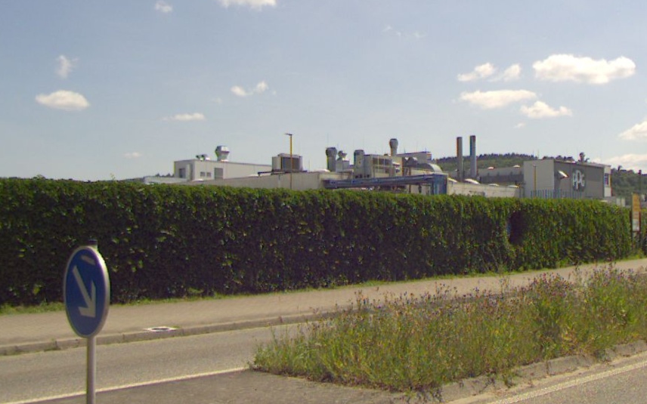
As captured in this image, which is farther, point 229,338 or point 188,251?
point 188,251

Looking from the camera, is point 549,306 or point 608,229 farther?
point 608,229

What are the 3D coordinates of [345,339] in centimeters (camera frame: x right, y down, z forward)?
(21, 125, 704)

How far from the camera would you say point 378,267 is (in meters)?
20.1

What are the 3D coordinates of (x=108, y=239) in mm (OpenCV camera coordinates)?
(-4232, 699, 14775)

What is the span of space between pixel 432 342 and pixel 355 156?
6663 centimetres

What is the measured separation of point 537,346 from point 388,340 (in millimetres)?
1772

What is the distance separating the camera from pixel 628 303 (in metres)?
9.78

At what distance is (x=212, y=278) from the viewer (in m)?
16.3

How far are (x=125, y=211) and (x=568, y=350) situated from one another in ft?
32.0

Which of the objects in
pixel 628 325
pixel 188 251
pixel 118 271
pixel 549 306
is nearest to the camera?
pixel 549 306

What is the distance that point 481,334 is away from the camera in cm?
705

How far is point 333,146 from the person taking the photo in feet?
255

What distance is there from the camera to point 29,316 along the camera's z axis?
12313 millimetres

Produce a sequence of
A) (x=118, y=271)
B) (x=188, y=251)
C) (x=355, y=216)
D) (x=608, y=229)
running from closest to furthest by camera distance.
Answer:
(x=118, y=271)
(x=188, y=251)
(x=355, y=216)
(x=608, y=229)

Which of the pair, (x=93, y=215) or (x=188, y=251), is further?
(x=188, y=251)

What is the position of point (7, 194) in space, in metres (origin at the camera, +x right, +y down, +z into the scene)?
(-5.67, -0.13, 13.51)

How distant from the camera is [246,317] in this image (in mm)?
12677

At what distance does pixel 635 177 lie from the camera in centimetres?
3761

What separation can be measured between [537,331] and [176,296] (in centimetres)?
898

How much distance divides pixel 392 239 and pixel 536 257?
27.2 ft

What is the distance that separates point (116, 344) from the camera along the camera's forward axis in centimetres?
1040

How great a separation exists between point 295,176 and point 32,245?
59.7 metres
